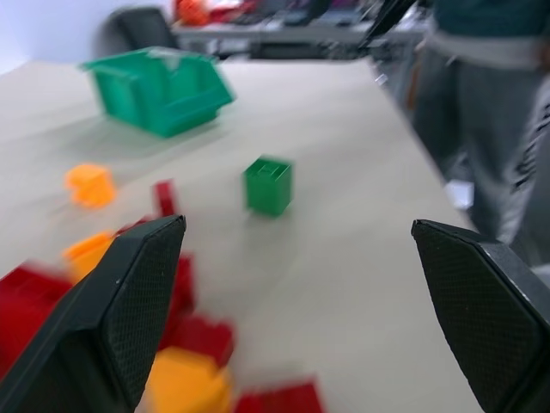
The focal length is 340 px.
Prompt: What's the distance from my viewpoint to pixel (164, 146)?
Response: approx. 17 inches

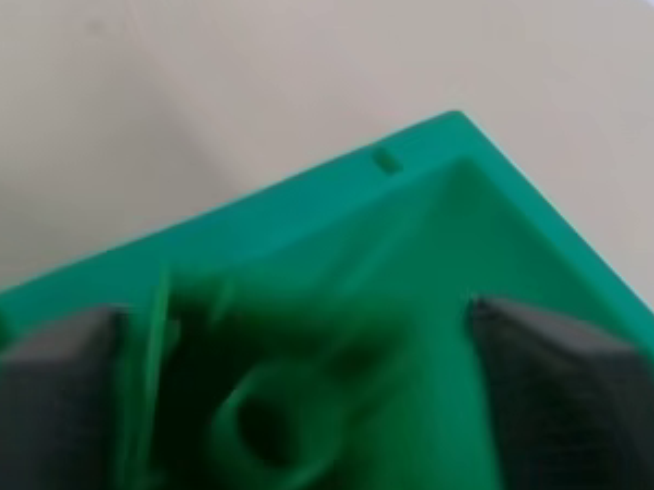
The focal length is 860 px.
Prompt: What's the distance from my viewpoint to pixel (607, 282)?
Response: approx. 7 inches

